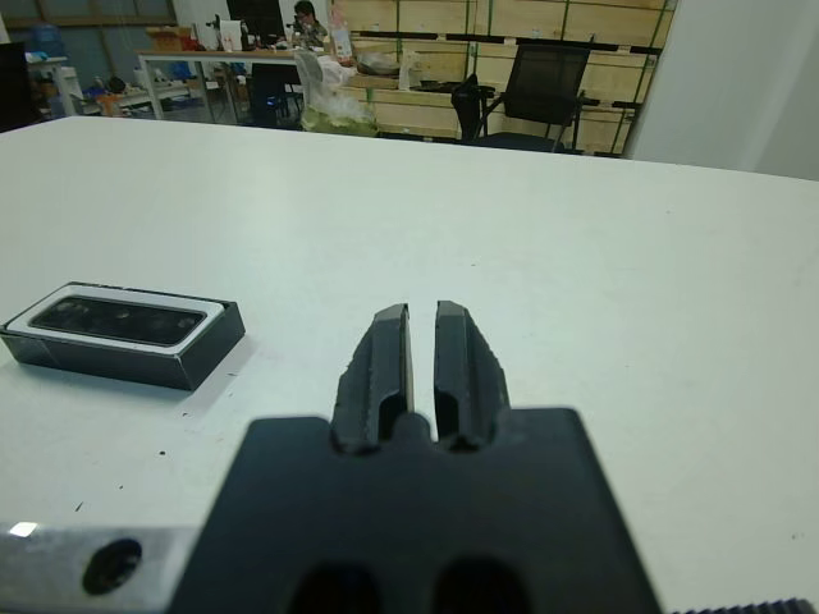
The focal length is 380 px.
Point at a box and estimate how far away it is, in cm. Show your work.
Pixel: (191, 358)
Opposite edges: (13, 318), (231, 349)
Size in the image = sqrt((231 - 13)^2 + (349 - 318)^2) = 220 px
True size ≈ 11.0 cm
Depth = focal length * true size / size in the image = 380 * 11.0 / 220 = 19.0 cm
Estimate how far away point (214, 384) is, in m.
0.19
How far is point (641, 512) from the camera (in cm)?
14.6
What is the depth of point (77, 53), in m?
3.39
